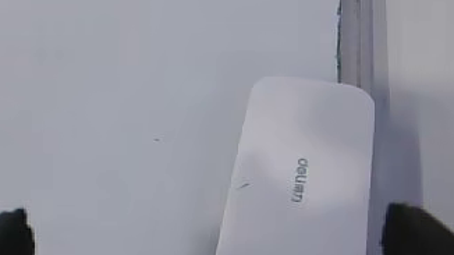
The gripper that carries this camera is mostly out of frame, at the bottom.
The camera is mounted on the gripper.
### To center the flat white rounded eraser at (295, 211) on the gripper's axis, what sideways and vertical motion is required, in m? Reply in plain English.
In the gripper frame, pointing the fingers straight at the flat white rounded eraser at (295, 211) calls for a shift of 0.04m right and 0.09m down.

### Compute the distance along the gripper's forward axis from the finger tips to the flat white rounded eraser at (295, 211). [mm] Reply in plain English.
The fingertips would come level with the flat white rounded eraser at (295, 211) after a forward move of 150mm.

